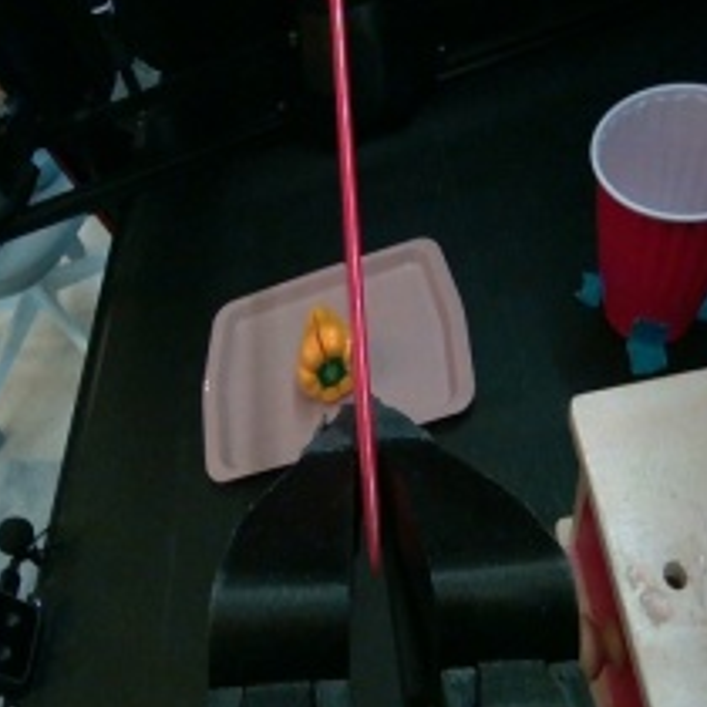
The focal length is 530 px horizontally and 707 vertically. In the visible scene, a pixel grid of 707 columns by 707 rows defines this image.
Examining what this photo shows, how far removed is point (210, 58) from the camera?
2.379 feet

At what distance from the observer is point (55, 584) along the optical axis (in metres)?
0.409

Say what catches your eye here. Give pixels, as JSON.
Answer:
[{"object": "knife", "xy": [348, 203]}]

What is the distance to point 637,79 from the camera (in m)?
0.568

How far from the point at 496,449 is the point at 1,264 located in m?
1.157

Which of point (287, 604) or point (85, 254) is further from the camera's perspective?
point (85, 254)

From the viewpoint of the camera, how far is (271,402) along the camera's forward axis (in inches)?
17.59

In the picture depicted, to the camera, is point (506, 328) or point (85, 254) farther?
point (85, 254)

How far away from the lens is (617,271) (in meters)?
0.373

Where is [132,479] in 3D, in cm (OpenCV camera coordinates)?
(-18.8, 8.1, 44.3)

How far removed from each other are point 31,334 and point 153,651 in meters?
1.467

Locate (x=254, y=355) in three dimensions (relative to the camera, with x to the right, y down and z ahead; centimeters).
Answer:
(-9.0, 0.1, 47.9)

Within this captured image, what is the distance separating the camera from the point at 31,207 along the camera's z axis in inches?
25.57

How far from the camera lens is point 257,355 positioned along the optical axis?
1.568 ft

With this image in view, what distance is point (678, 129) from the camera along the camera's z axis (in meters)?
0.375

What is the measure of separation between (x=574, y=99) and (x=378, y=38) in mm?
217

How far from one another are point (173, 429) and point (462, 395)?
250 millimetres

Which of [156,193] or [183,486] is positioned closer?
[183,486]
